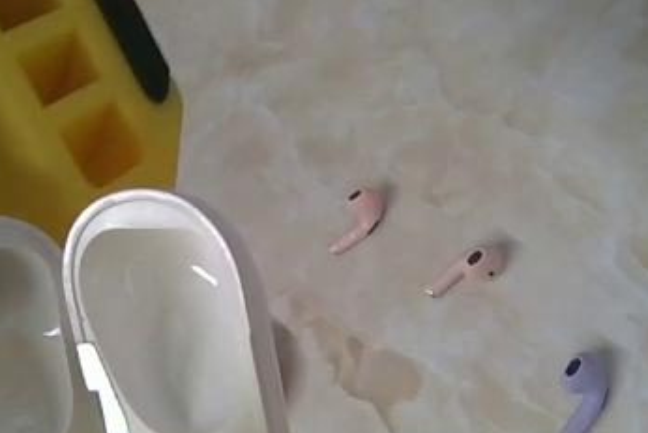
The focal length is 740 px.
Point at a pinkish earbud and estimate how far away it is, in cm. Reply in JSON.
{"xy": [364, 201], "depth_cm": 31.5}
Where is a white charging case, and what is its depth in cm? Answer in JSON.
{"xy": [72, 392], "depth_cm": 10.7}
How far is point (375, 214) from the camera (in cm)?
31.7
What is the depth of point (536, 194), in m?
0.284
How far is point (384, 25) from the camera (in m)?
0.355
